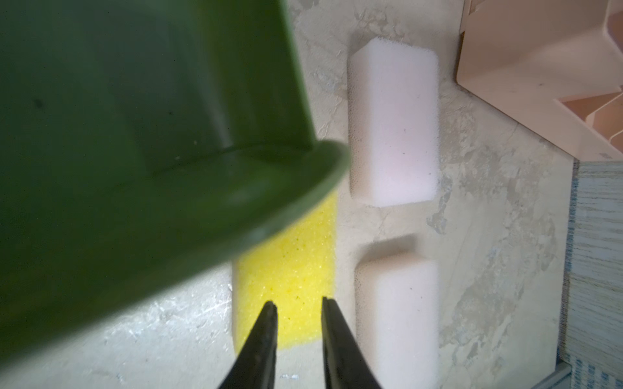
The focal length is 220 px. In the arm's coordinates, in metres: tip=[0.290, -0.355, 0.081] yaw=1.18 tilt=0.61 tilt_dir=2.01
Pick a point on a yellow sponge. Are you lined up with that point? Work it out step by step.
Yellow sponge: at (286, 272)
Going straight down, the gripper lands at: (274, 277)
Error right in the image ≈ 0.008 m
Error up in the image ≈ 0.001 m
Image right, in the arm's axes = (cos(yaw), sin(yaw)) = (cos(1.18), sin(1.18)) = (0.381, 0.925)
Image up, in the arm's axes = (-sin(yaw), cos(yaw)) = (-0.925, 0.381)
Move = error right * image right + error up * image up = 0.008 * (0.381, 0.925) + 0.001 * (-0.925, 0.381) = (0.002, 0.008) m
Goal = tip + move = (0.290, -0.355) + (0.002, 0.008) = (0.292, -0.347) m
Length of the move = sqrt(0.002^2 + 0.008^2) = 0.008 m
Lined up (within 0.02 m)? 0.008 < 0.02, so yes
